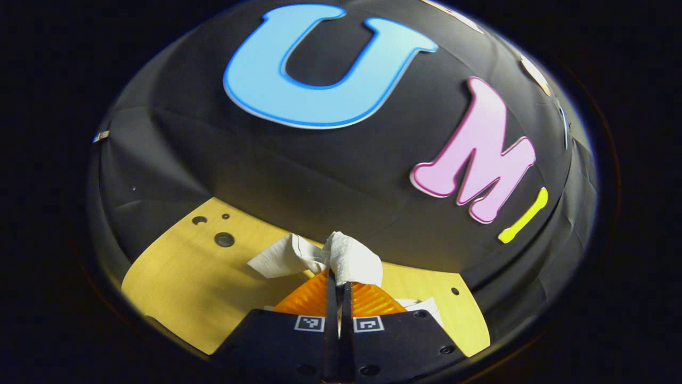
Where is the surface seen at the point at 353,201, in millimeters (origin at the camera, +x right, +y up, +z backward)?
(25, -13, -327)

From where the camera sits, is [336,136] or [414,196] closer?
[336,136]

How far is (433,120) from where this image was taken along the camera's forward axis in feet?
0.733

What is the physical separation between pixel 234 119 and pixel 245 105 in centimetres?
4.5

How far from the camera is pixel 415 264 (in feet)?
1.599

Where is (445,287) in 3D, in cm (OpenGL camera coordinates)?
(41.5, -41.3, -48.9)

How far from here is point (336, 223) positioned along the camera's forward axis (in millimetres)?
373

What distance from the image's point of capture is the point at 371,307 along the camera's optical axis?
76 mm

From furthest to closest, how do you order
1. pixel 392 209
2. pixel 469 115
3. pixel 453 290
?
pixel 453 290, pixel 392 209, pixel 469 115

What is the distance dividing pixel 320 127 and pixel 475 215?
1.366ft

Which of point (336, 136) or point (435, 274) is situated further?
point (435, 274)

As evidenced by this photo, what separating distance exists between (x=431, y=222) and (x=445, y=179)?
128mm

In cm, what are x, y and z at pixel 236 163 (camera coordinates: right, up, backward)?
(-21.3, 7.4, -29.6)

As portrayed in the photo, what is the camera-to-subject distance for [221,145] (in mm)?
268

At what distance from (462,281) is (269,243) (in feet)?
2.779

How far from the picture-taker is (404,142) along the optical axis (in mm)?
248

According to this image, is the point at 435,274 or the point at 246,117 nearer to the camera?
the point at 246,117

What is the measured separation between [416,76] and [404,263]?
0.563 metres

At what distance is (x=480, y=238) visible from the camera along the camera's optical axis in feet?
1.271

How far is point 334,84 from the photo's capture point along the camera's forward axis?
0.198 metres

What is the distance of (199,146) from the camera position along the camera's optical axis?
0.880 feet

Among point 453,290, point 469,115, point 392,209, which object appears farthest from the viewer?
point 453,290

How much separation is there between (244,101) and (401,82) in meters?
0.250
